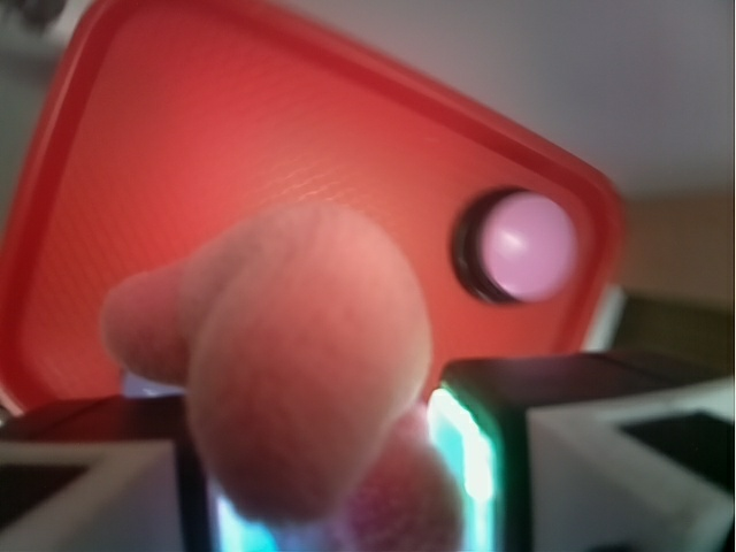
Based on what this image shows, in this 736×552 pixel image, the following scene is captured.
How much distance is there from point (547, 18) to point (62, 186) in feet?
1.125

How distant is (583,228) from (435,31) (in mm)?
182

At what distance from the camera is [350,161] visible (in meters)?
0.247

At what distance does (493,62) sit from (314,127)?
13.3cm

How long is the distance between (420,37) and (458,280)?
0.542 ft

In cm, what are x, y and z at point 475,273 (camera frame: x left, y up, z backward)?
(-8.6, 0.6, -25.7)

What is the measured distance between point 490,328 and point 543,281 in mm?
54

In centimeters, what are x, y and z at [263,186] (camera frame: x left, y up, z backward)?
(5.4, 5.9, -23.7)

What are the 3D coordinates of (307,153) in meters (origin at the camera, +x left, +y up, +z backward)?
(0.027, 0.081, -0.241)

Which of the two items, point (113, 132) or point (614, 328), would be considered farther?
point (614, 328)

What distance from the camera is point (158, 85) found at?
0.713 feet

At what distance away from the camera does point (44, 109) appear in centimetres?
20.3

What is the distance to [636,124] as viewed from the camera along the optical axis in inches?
10.87

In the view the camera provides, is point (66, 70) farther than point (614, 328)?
No

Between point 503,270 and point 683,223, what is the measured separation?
0.138 meters

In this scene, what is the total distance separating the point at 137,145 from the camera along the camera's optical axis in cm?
22.0

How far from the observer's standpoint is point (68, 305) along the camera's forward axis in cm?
22.2

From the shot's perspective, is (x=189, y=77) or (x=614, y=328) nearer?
(x=189, y=77)

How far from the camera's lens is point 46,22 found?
0.652 feet

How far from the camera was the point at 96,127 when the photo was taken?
0.700ft

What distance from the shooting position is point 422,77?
0.244 m
